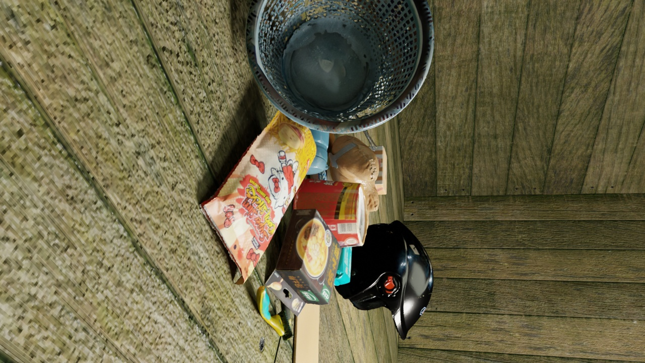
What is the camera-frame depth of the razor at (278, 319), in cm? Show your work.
Edges: (256, 296), (292, 333)
Physical size across the view ~ 6.8 cm
Size in the image = sqrt((292 - 256)**2 + (333 - 296)**2) = 52 px
Focal length ~ 460 px
Depth = focal length * physical size / size in the image = 460 * 6.8 / 52 = 60.2 cm
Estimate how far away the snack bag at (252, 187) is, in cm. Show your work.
Edges: (315, 145), (234, 281)
Physical size across the view ~ 19.3 cm
Size in the image = sqrt((315 - 234)**2 + (281 - 145)**2) = 158 px
Depth = focal length * physical size / size in the image = 460 * 19.3 / 158 = 56.2 cm
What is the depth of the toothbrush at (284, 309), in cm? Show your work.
Edges: (280, 245), (292, 335)
Physical size across the view ~ 13.7 cm
Size in the image = sqrt((292 - 280)**2 + (335 - 245)**2) = 91 px
Depth = focal length * physical size / size in the image = 460 * 13.7 / 91 = 69.3 cm
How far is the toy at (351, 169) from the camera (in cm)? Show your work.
Edges: (328, 153), (379, 198)
Physical size across the view ~ 13.8 cm
Size in the image = sqrt((379 - 328)**2 + (198 - 153)**2) = 68 px
Depth = focal length * physical size / size in the image = 460 * 13.8 / 68 = 93.4 cm
